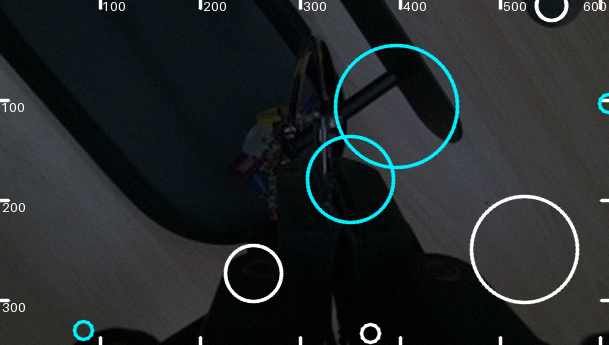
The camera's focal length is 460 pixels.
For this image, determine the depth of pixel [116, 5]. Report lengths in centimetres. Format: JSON {"answer_cm": 30.2}
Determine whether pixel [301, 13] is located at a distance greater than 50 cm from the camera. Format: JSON {"answer": false}
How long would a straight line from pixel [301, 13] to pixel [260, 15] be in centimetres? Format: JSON {"answer_cm": 2.8}
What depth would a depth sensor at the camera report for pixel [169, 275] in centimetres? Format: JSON {"answer_cm": 32.7}
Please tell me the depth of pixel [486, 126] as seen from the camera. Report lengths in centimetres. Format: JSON {"answer_cm": 34.8}
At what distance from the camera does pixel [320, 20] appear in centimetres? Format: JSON {"answer_cm": 32.2}
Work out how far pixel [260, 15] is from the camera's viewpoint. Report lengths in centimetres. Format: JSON {"answer_cm": 31.5}
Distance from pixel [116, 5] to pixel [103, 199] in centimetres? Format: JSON {"answer_cm": 13.0}
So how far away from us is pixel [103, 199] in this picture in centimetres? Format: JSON {"answer_cm": 31.5}
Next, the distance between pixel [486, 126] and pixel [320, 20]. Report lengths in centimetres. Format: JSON {"answer_cm": 14.5}
